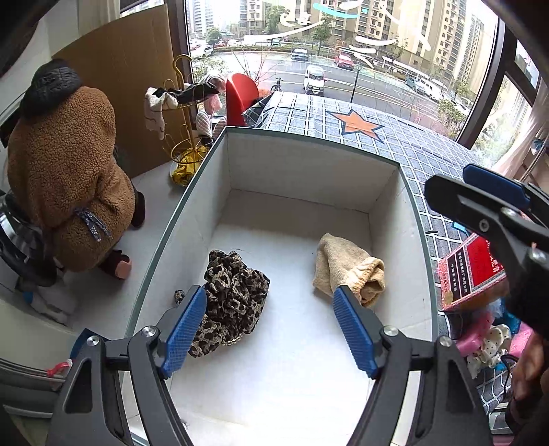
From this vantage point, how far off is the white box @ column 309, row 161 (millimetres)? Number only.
224
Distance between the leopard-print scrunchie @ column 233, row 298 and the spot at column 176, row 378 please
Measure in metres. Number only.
0.106
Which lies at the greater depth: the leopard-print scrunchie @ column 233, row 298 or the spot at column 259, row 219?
spot at column 259, row 219
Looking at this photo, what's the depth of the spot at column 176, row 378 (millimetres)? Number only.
155
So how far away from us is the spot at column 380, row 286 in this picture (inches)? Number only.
6.9
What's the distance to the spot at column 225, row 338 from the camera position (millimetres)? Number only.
162
